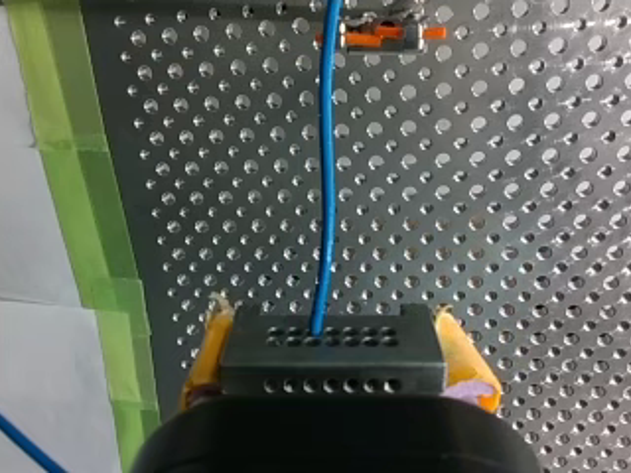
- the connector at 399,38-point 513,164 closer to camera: the connector at 399,38
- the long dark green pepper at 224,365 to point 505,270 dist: not in the image
